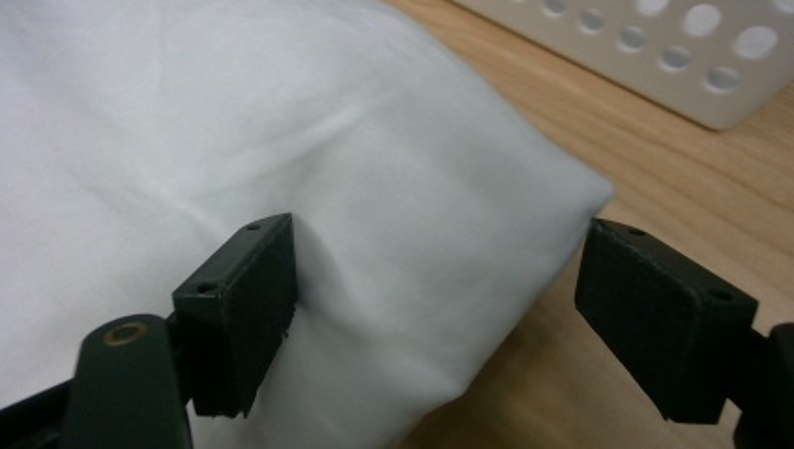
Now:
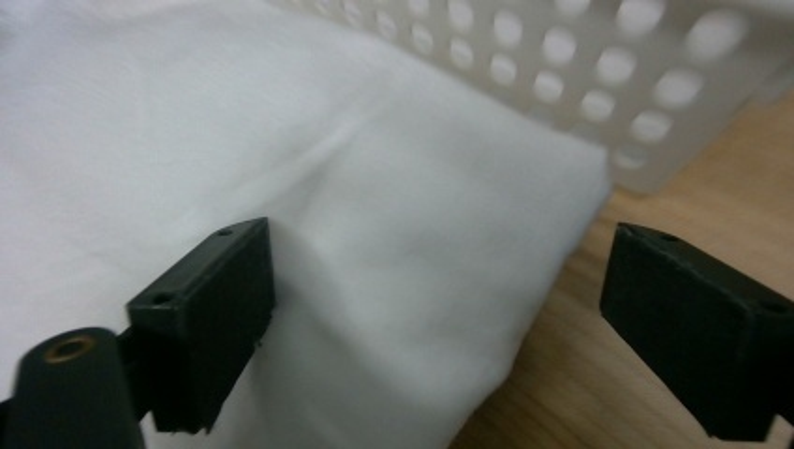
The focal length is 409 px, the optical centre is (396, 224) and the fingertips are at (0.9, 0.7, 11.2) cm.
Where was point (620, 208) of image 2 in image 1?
[694, 140]
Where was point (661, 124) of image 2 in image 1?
[767, 39]
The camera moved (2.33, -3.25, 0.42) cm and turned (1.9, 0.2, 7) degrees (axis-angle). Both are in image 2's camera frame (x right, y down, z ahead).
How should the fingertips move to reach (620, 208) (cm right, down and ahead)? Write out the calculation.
In image 1: (694, 140)
Lens distortion: small
Without the rotation = (694, 140) rotated by (-1.9, -0.2, -7) degrees = (678, 119)
Shift in y = 119 - 208 = -89 px
Pixels from centre = 119 - 224 = -105 px
Depth = (focal length × move down - pixels from centre × move ahead) / shift = (409 × (-3.25) - (-105) × 0.42) / (-89) = (-1329.25 - (-44.1)) / (-89) = -1285.15 / (-89) = 14.4 cm
Right of the camera = (x - centre x) × depth / focal length = (620 - 396) × 14.4 / 409 = 7.9 cm
Down from the camera = (y - centre y) × depth / focal length = (208 - 224) × 14.4 / 409 = -0.6 cm
Offset = (right, down, depth) - fingertips = (7.9, -0.6, 14.4) - (0.9, 0.7, 11.2) = (7.0, -1.3, 3.2) cm
Between the fingers? no
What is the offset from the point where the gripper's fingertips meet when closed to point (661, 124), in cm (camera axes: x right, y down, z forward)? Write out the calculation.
In image 1: (767, 39)
Lens distortion: small
Without the rotation = (767, 39) rotated by (-1.9, -0.2, -7) degrees = (735, 13)
Shift in y = 13 - 124 = -111 px
Pixels from centre = 13 - 224 = -211 px
Depth = (focal length × move down - pixels from centre × move ahead) / shift = (409 × (-3.25) - (-211) × 0.42) / (-111) = (-1329.25 - (-88.62)) / (-111) = -1240.63 / (-111) = 11.2 cm
Right of the camera ≈ 7.4 cm
Down from the camera ≈ -2.8 cm
Offset = (right, down, depth) - fingertips = (7.4, -2.8, 11.2) - (0.9, 0.7, 11.2) = (6.5, -3.5, 0.0) cm
Between the fingers? no
